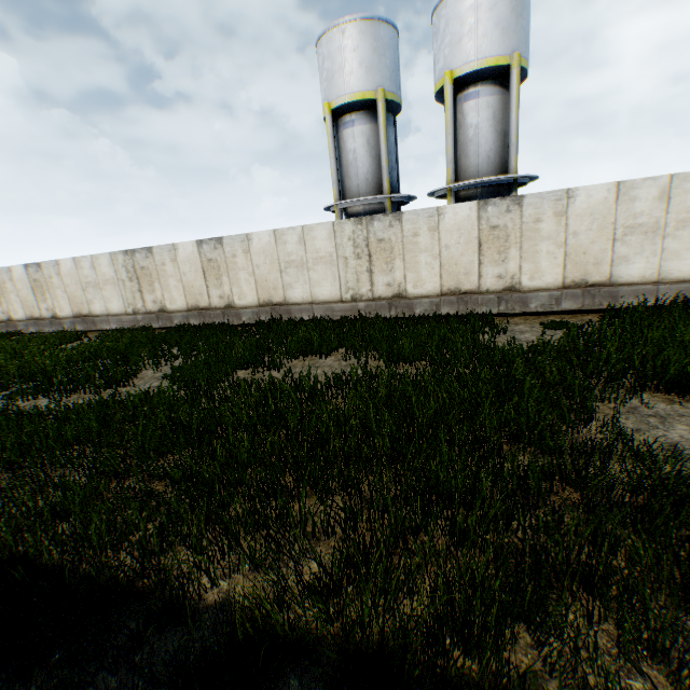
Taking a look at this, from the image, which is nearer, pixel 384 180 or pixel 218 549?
pixel 218 549

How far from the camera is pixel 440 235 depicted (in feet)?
37.8

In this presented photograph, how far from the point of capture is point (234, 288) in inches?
571

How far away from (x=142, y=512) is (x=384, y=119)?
18.3m

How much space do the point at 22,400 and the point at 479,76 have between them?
19.8 metres

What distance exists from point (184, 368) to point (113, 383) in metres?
1.67

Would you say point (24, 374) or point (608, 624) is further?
point (24, 374)

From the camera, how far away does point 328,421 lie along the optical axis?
5082 millimetres

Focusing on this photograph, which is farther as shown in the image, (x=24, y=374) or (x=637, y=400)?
(x=24, y=374)

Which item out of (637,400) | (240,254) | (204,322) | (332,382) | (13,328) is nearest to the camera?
(637,400)

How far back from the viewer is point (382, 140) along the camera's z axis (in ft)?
54.6

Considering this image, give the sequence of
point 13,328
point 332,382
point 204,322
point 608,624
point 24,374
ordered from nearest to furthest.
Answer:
point 608,624, point 332,382, point 24,374, point 204,322, point 13,328

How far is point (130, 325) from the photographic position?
55.2ft

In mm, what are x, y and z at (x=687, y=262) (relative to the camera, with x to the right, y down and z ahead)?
(9705, -2338, 9781)

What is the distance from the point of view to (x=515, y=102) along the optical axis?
1470 centimetres

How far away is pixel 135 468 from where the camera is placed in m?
4.65

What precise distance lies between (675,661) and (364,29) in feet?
68.9

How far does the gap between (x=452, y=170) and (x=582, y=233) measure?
25.7 ft

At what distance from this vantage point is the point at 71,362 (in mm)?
10656

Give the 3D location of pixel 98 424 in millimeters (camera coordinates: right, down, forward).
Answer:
(-4309, 1386, 6035)

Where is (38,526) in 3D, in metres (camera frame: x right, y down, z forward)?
(-3.35, 1.98, 3.77)

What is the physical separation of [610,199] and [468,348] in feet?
22.0

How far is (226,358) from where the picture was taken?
29.4ft
